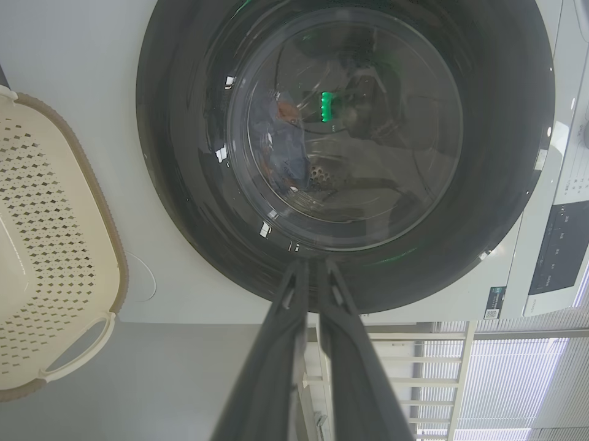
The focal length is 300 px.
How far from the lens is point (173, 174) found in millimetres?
404

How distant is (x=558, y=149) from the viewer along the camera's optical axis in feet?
1.175

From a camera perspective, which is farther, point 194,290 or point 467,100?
point 194,290

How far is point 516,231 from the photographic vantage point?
39.7 cm

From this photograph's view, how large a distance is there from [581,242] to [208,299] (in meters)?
0.589

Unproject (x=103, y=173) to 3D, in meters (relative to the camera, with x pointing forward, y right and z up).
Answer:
(0.463, -0.282, 0.069)

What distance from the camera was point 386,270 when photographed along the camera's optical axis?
0.428m

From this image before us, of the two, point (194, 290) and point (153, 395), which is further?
point (153, 395)

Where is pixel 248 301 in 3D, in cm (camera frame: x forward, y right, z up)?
(49.5, -7.6, -13.5)

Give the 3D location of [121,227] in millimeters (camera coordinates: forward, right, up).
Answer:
(487, -270, -12)

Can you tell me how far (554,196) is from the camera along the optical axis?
0.377 meters

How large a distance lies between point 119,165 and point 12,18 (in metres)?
0.235

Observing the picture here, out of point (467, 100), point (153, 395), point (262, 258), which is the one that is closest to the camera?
point (467, 100)

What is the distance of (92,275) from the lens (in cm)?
44.1

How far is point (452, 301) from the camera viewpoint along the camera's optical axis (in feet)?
1.447

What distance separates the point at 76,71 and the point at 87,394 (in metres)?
0.552

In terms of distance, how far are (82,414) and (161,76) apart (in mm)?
603

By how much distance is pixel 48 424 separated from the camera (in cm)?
47.5

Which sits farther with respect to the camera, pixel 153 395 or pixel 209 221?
pixel 153 395

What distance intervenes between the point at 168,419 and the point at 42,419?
16.74 inches

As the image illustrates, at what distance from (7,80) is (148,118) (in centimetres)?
25.0

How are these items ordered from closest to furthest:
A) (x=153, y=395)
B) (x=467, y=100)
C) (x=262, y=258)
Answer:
(x=467, y=100)
(x=262, y=258)
(x=153, y=395)

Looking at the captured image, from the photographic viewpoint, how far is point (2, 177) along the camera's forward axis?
414 millimetres
